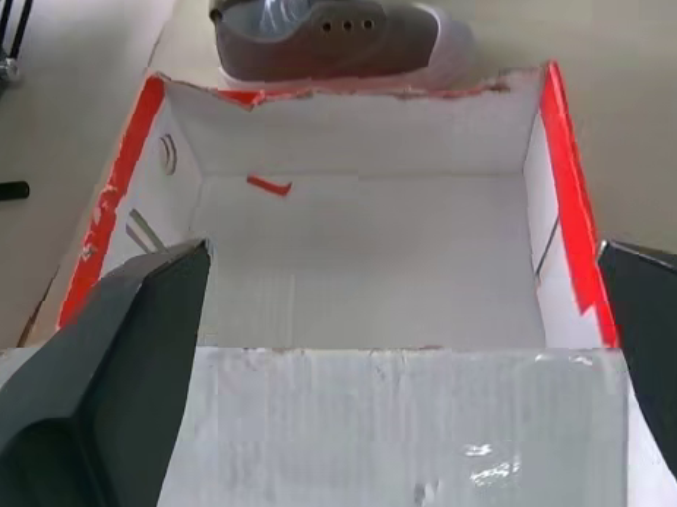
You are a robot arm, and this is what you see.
Find the distance between the empty box located at (373, 247) and the shoes located at (331, 27). In cm, please. -> 13.6 cm
In this picture, how far from the camera is the shoes located at (331, 27) in cm? -> 33.6 cm
20 cm: is pixel (117, 35) farther than that from the camera? Write 1 for yes and 0 for no. -> 1
What's the depth of the empty box located at (373, 247) in this frame in cm? -> 31.0 cm
how far away is pixel (190, 246) from the camera in this shot
In cm, please. -> 9.7 cm
